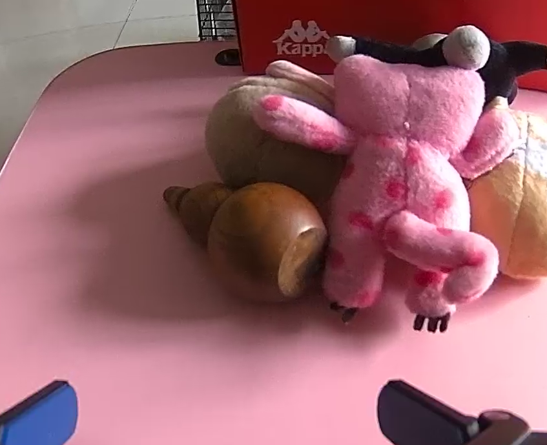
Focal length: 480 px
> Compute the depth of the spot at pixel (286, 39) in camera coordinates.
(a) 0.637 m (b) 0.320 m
b
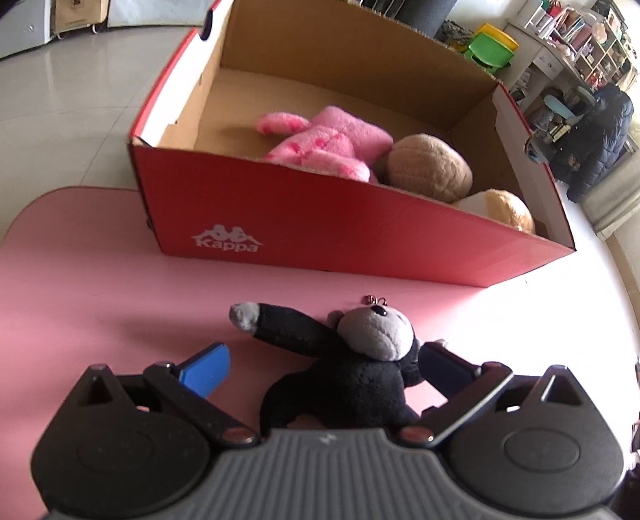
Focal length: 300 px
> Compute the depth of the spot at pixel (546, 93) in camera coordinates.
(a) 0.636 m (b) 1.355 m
b
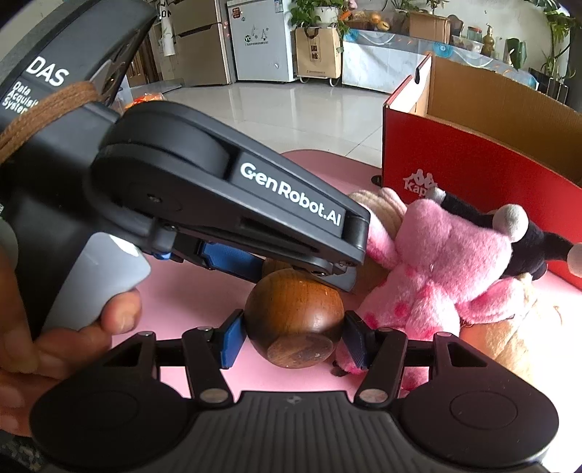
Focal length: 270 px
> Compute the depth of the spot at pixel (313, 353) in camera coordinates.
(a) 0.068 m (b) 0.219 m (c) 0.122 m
c
